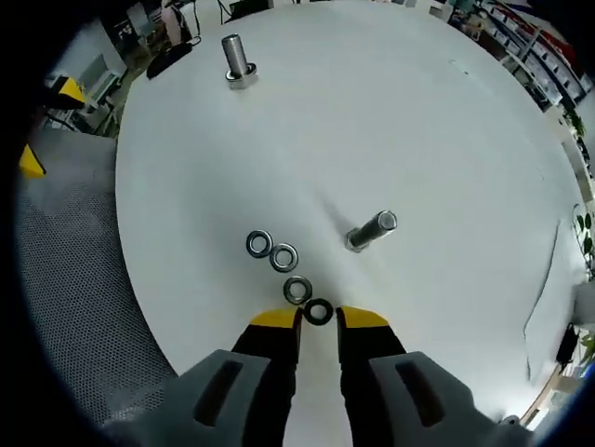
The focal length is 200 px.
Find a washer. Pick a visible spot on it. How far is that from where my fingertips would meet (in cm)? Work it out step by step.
Where the fingertips would meet: pixel (328, 302), depth: about 12.8 cm
Washer: pixel (258, 233), depth: about 13.3 cm
Ahead = object depth - fingertip depth = 13.3 - 12.8 = 0.5 cm
Right of the fingertips: about -4.8 cm
Down from the fingertips: about -4.7 cm
Distance = sqrt(ahead^2 + right^2 + down^2) = sqrt(0.5^2 + (-4.8)^2 + (-4.7)^2) = 6.7 cm
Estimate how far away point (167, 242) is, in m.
0.132
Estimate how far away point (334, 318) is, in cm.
11.9
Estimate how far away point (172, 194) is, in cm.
14.2
